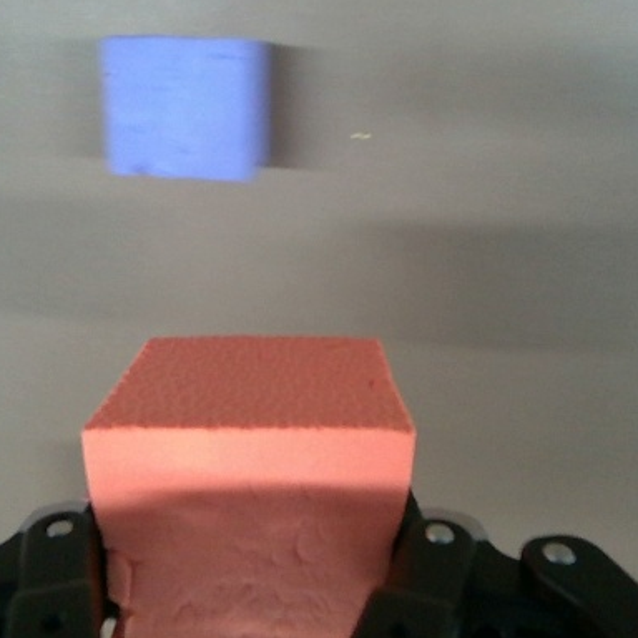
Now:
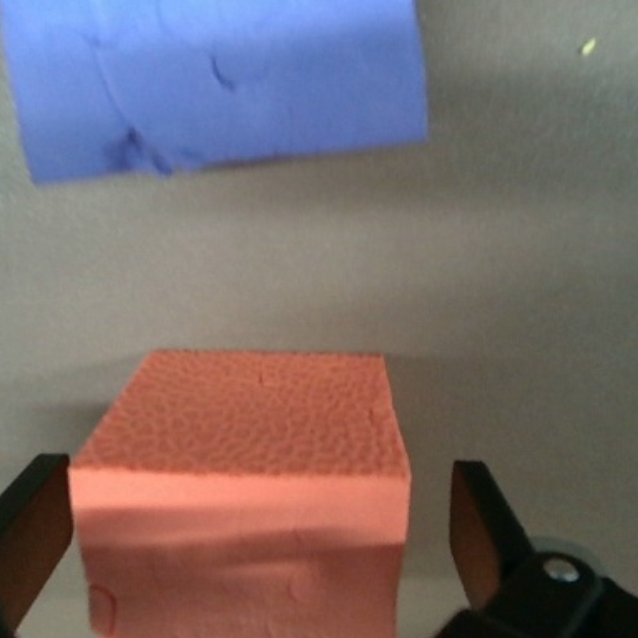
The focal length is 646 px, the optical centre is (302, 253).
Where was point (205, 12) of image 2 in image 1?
[179, 127]
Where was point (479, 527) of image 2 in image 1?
on the gripper
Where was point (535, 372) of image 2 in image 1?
[329, 282]
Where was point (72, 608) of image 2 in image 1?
[92, 361]
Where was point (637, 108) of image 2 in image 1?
[388, 166]
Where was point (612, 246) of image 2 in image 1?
[370, 228]
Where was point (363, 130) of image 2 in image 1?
[230, 175]
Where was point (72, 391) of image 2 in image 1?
[107, 255]
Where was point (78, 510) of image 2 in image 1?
moved
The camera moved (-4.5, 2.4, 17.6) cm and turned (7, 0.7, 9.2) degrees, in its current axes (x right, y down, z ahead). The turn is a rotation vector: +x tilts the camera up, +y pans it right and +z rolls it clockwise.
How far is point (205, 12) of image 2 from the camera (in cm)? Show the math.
Match in image 1: (179, 127)
Lens distortion: small
With the camera's turn undone = (179, 127) rotated by (-7, -0.7, -9.2) degrees = (161, 228)
Shift in y = 228 − 12 = 216 px
Pixels from centre = 228 − 253 = -25 px
Depth = (focal length × move down − pixels from centre × move ahead) / shift = (646 × 2.4 − (-25) × 17.6) / 216 = (1550.4 − (-440)) / 216 = 1990.4 / 216 = 9.2 cm
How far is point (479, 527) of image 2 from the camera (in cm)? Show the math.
Match in image 1: it moves with the camera, so can't triangulate
Depth ≈ 12.4 cm
